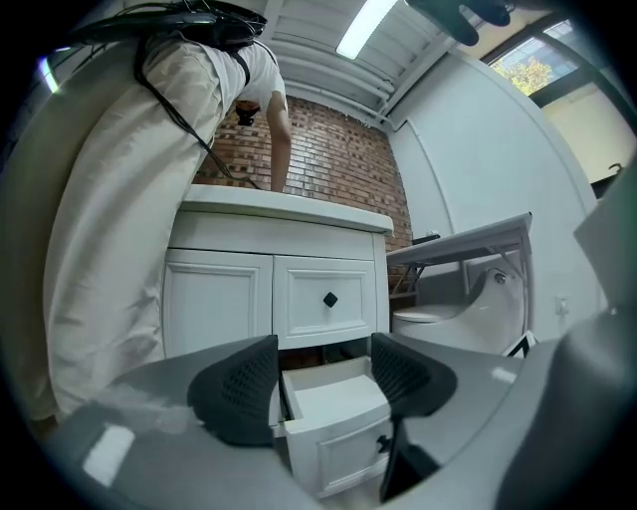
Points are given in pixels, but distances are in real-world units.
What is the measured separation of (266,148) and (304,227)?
91.8 cm

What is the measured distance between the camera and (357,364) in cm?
35.7

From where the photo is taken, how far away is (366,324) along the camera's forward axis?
39.1cm

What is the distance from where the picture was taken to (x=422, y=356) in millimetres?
50

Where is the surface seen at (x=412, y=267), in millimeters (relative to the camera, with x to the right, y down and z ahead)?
(648, 75, 968)

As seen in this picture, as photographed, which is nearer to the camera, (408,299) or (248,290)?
(248,290)

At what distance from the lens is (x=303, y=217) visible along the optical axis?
1.211 ft

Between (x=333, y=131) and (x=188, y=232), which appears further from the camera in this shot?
(x=333, y=131)

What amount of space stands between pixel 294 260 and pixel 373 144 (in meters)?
1.586

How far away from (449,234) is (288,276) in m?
1.170

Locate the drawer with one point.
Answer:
(338, 439)

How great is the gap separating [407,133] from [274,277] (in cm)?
184.2

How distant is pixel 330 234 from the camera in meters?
0.406

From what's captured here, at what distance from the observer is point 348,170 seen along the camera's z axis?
1.081 m

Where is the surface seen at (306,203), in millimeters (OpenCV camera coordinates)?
(-37, -131, 356)

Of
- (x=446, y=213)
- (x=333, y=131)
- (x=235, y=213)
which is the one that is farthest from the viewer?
(x=333, y=131)

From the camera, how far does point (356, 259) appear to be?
0.420 m

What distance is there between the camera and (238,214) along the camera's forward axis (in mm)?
330
